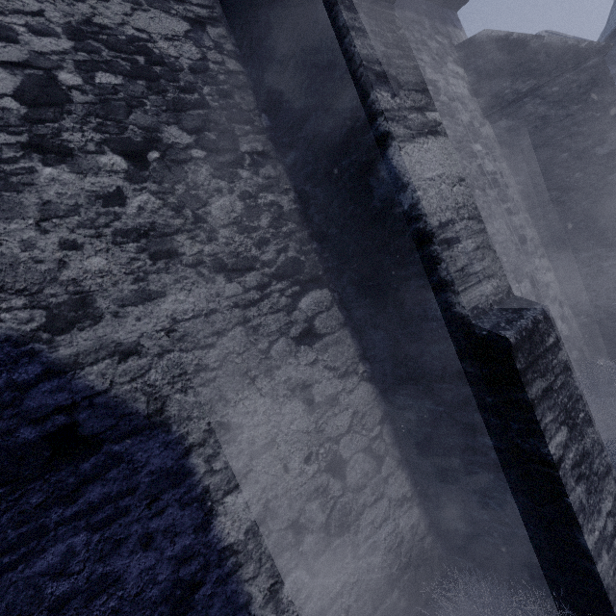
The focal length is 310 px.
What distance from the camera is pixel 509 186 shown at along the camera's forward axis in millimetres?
5039

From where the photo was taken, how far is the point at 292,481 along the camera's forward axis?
2.22 meters

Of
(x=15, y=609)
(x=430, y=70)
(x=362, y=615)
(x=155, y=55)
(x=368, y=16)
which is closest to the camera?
(x=15, y=609)

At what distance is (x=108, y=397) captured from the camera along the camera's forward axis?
5.93 ft

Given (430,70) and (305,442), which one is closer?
(305,442)

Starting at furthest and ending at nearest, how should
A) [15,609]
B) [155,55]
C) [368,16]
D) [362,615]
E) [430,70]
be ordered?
[430,70]
[155,55]
[362,615]
[368,16]
[15,609]

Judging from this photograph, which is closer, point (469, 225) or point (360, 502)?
point (469, 225)

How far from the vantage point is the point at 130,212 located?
6.88 ft

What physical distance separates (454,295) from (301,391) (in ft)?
4.30

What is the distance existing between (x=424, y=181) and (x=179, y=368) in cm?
201

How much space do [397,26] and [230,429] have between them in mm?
3137

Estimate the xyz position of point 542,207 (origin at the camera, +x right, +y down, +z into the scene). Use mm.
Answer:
(3855, -1654, 5066)

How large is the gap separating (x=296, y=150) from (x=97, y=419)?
2.48 m

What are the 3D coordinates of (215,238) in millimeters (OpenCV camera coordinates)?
(-710, -533, 2354)

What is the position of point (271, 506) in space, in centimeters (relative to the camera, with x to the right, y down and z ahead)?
(-25, 137, 212)

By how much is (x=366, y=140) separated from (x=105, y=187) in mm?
1783

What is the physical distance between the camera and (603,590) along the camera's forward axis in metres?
1.77

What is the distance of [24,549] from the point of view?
1.51 m

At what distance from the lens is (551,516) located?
1.88 m

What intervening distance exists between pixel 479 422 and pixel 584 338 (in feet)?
15.0

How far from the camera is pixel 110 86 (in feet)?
7.29

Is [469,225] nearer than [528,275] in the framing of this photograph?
Yes

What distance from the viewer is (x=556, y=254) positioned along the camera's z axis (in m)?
5.09
